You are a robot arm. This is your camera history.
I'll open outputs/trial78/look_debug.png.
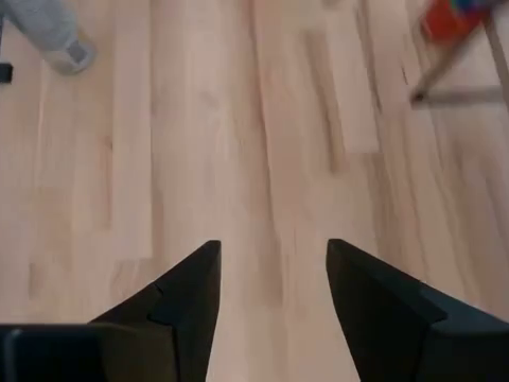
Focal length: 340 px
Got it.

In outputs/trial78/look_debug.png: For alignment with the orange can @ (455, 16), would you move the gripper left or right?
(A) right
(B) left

(A)

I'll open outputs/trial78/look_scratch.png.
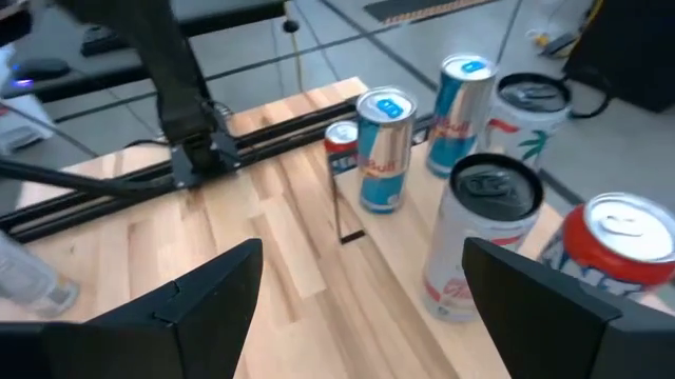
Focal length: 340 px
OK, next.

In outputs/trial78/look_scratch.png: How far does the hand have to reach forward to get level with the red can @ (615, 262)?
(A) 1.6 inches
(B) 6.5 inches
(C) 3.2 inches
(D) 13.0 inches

(C)

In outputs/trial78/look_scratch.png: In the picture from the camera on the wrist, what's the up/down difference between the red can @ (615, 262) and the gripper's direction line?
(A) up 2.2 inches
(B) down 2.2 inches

(B)

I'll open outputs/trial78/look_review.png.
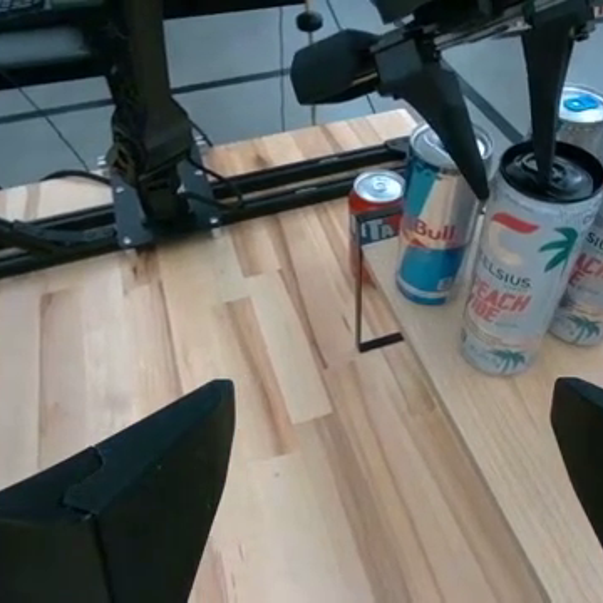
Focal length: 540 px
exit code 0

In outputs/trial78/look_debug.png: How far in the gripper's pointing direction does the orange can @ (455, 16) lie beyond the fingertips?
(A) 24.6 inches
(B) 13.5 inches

(B)

